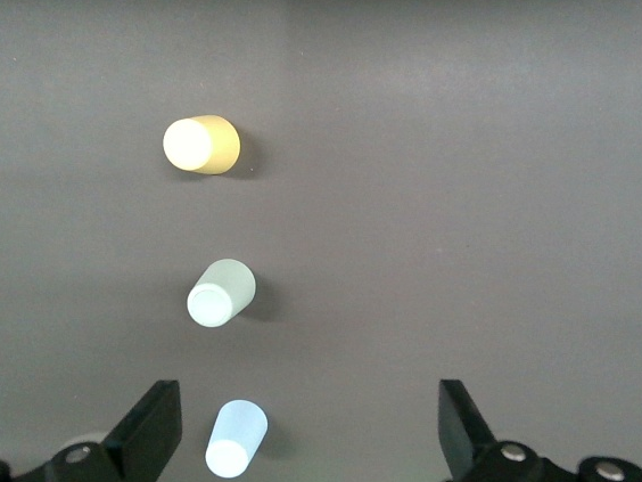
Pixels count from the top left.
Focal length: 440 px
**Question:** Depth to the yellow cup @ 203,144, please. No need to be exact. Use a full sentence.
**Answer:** The range from the camera to the yellow cup @ 203,144 is 50 cm.

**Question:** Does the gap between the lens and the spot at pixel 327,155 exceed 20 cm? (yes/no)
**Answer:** Yes

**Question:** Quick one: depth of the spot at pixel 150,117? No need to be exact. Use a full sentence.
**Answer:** The spot at pixel 150,117 sits 58 cm from the camera.

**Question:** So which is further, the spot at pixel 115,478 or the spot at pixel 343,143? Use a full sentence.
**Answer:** Of the spot at pixel 115,478 and the spot at pixel 343,143, the camera is farther from the spot at pixel 343,143.

